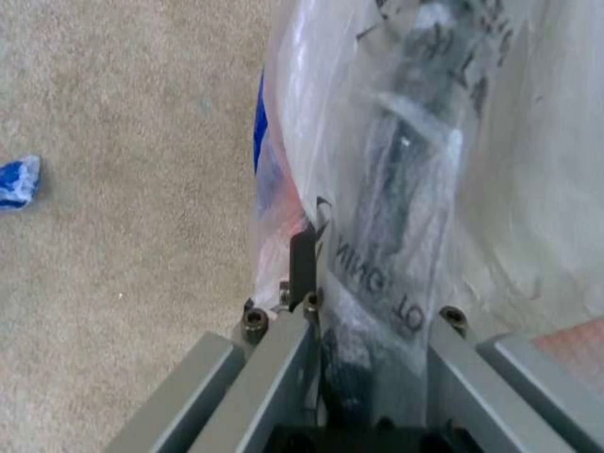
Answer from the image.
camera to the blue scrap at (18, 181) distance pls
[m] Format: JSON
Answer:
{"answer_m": 0.322}
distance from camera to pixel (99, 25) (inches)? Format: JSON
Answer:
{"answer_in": 13.9}
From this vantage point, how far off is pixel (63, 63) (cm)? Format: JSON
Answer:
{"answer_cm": 34.5}
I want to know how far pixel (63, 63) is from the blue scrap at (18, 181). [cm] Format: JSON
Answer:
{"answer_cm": 10.9}
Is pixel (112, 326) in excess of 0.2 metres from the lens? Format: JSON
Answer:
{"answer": true}
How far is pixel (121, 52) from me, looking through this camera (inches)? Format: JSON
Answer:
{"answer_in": 14.1}
